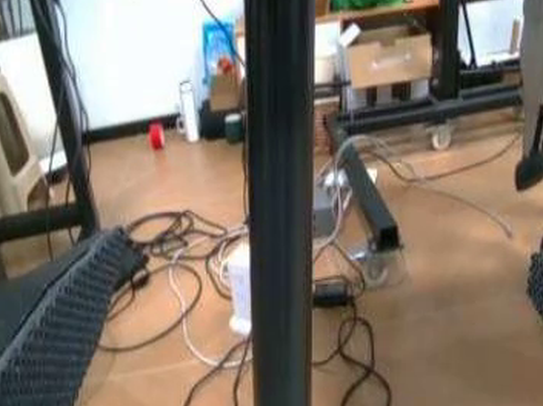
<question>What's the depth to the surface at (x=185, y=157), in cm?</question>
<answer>around 232.1 centimeters</answer>
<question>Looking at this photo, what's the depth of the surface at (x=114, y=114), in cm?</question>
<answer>around 264.3 centimeters</answer>
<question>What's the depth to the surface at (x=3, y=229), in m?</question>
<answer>around 1.638 meters</answer>
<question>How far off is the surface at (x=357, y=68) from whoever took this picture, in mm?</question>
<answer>around 2075 millimeters</answer>
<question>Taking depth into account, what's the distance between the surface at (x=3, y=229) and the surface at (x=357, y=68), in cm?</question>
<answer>around 139.0 centimeters</answer>
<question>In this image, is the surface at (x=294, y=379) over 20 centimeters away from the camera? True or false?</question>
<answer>true</answer>
